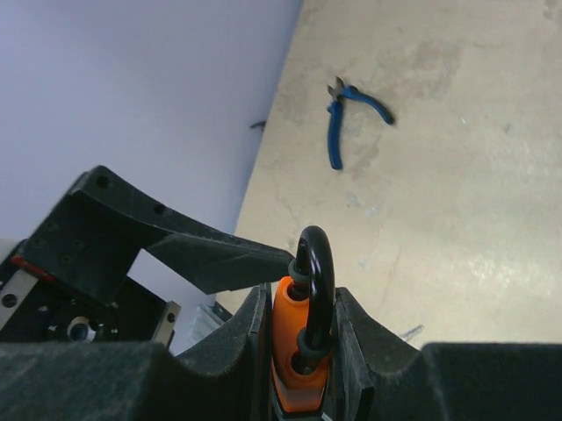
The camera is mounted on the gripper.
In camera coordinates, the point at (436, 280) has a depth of 412 mm.
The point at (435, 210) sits 432 mm from the camera.
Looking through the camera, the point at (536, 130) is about 362 mm away.
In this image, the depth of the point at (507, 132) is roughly 385 mm.
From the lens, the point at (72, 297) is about 201 mm away.
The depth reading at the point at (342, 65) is 623 mm.
